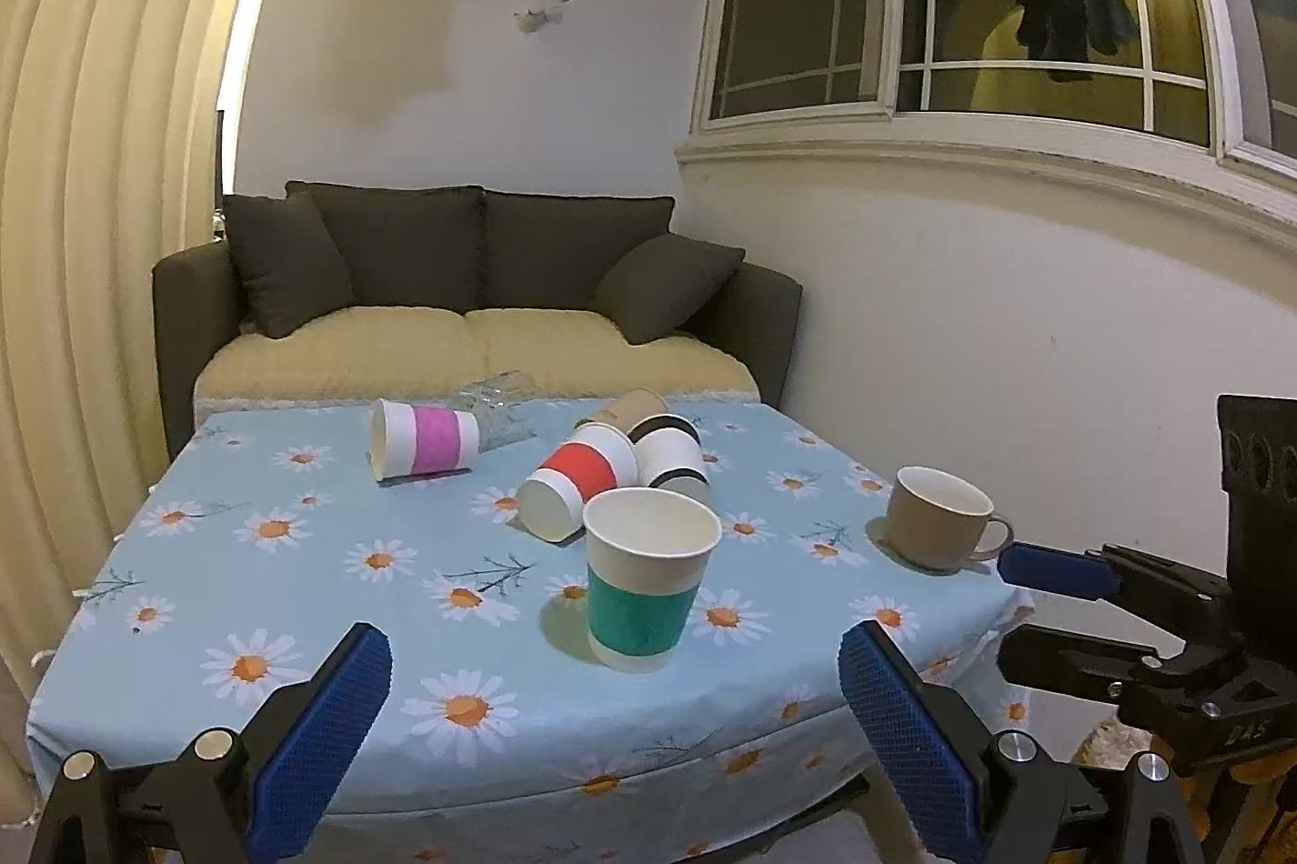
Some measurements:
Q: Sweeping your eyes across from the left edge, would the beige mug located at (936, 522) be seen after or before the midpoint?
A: after
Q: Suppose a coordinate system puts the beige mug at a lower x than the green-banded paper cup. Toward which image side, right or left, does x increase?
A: left
